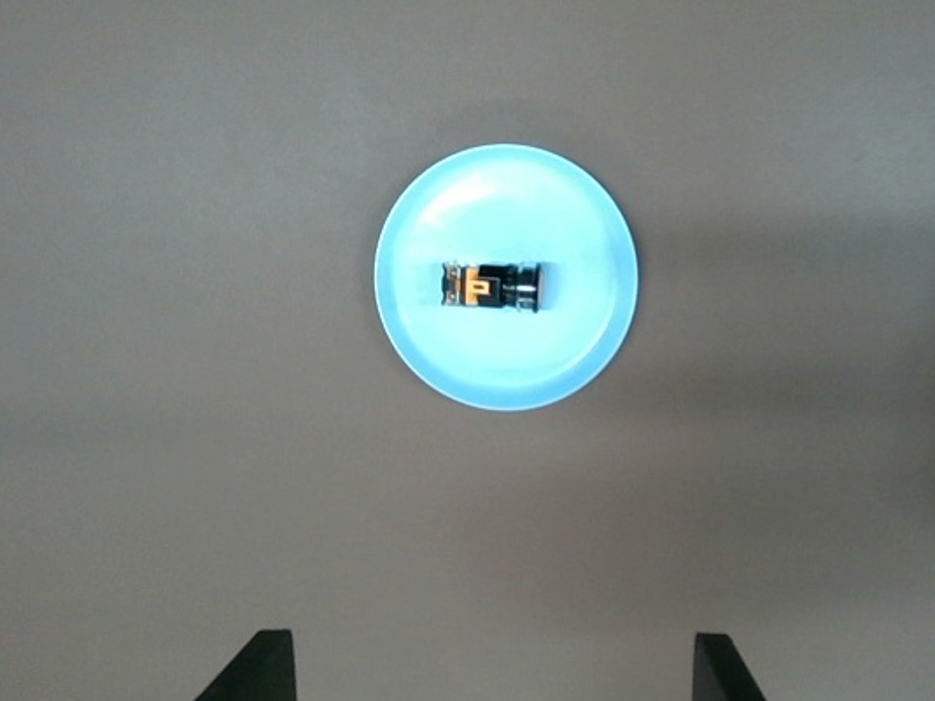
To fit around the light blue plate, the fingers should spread 185 mm.
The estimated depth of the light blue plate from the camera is 475 mm.
